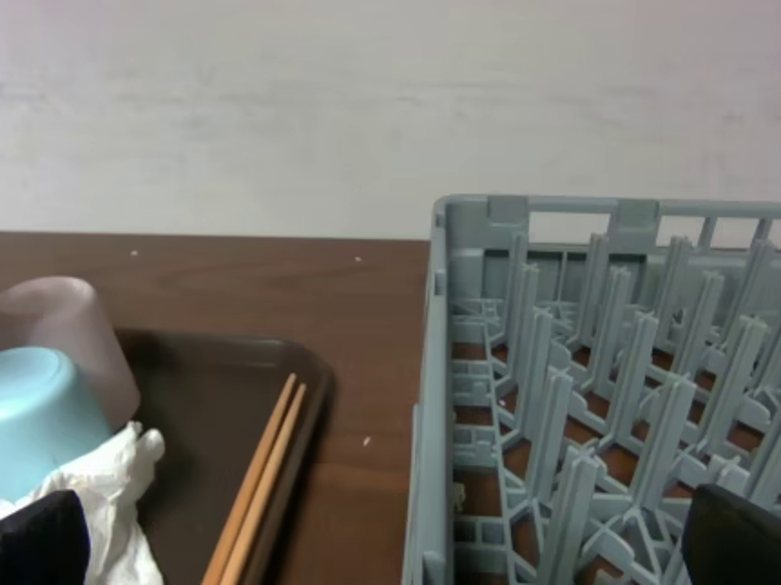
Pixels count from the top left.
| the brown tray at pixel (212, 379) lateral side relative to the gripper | left |
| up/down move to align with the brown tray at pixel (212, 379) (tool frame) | 0.13m down |
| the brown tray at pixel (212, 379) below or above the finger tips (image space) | above |
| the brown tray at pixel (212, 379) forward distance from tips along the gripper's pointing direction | 0.28m |
